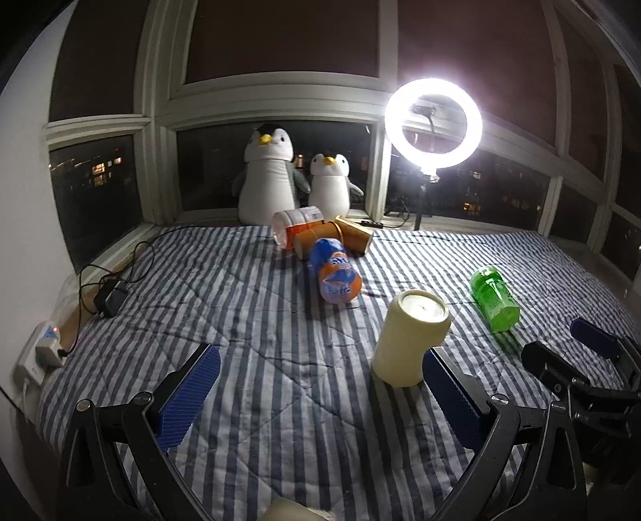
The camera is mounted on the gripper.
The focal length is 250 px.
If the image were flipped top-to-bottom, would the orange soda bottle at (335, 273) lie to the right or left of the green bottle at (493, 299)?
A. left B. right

A.

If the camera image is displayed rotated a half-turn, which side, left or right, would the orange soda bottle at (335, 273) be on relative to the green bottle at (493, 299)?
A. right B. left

A.

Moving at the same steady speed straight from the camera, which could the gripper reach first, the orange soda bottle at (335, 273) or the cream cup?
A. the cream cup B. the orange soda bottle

A.

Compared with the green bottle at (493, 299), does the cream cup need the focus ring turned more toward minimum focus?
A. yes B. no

A.

